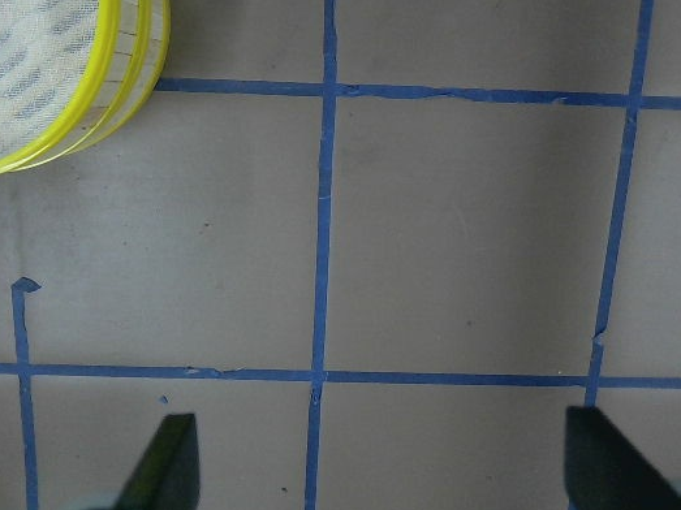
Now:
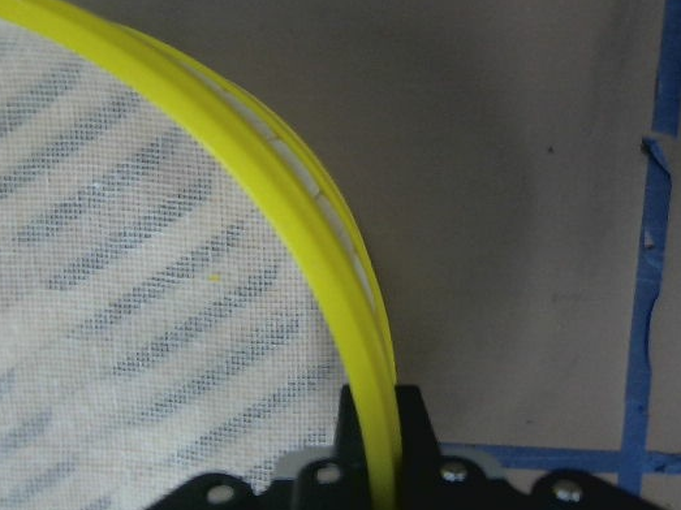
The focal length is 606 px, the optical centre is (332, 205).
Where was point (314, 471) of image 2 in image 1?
on the gripper
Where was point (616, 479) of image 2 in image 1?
[322, 99]
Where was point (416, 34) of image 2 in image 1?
out of view
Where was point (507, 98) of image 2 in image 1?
out of view
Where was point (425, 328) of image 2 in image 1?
[213, 12]
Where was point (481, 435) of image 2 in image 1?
[247, 74]
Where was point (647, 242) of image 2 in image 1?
out of view
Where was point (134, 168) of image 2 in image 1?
out of view
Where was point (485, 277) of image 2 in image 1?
out of view
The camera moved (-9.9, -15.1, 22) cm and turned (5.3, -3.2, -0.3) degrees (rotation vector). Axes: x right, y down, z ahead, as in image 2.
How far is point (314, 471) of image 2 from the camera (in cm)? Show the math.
In image 1: it moves with the camera, so can't triangulate
Estimated depth ≈ 11.4 cm
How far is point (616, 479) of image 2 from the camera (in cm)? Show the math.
In image 1: (322, 99)
Lens distortion: small
Corrected for the turn = (322, 99) rotated by (-5.3, 3.2, 0.3) degrees = (356, 156)
Shift in y = 156 - 479 = -323 px
Pixels from centre = 156 - 205 = -49 px
Depth = (focal length × move down - pixels from centre × move ahead) / shift = (606 × (-15.1) - (-49) × 22) / (-323) = (-9150.6 - (-1078)) / (-323) = -8072.6 / (-323) = 25.0 cm
